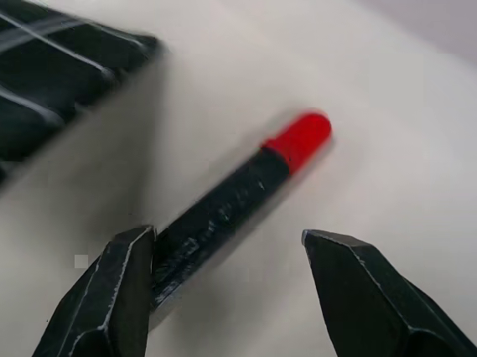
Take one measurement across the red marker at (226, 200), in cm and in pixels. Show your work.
True span: about 1.6 cm
Endpoints: (214, 187), (245, 219)
Span in the image = sqrt((245 - 214)^2 + (219 - 187)^2) = 45 px
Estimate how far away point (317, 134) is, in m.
0.143
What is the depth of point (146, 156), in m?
0.138
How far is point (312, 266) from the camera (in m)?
0.099
